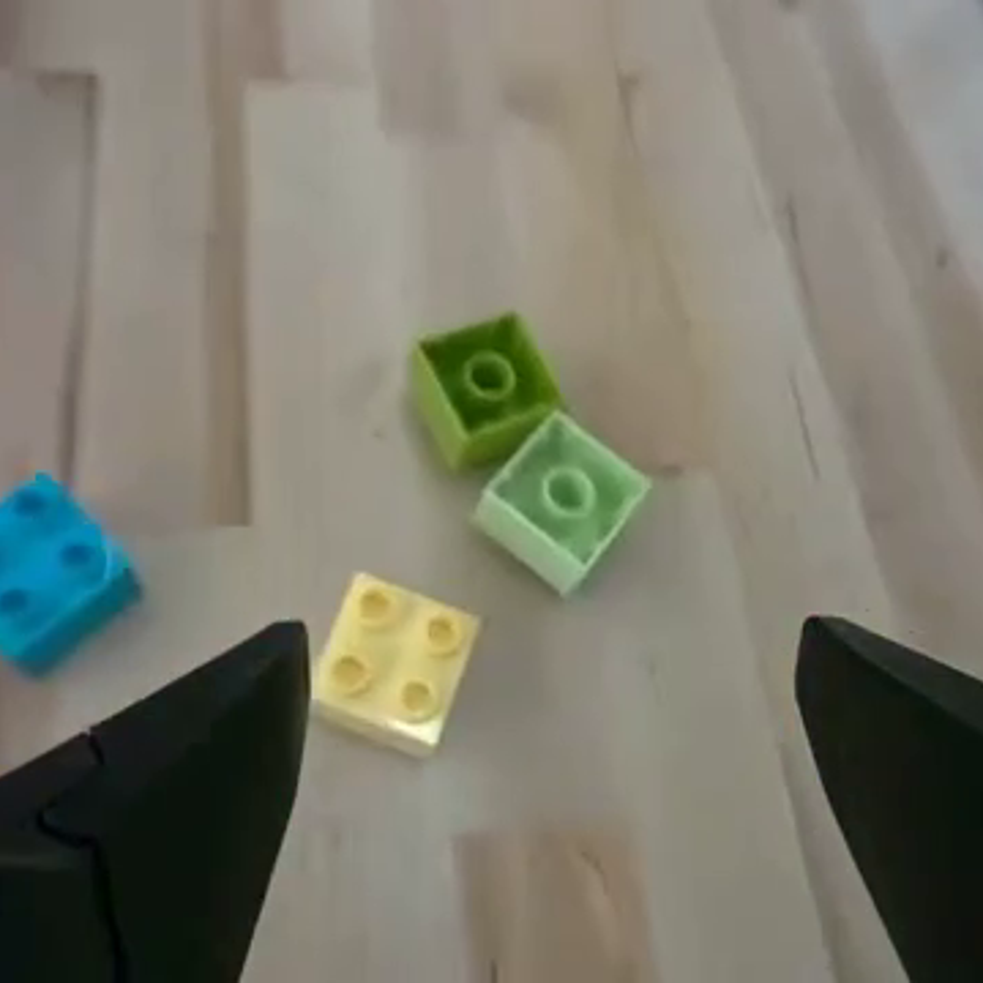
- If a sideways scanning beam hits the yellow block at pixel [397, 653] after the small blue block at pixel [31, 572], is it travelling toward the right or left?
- right
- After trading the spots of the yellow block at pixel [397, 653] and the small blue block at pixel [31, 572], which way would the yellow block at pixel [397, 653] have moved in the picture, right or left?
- left
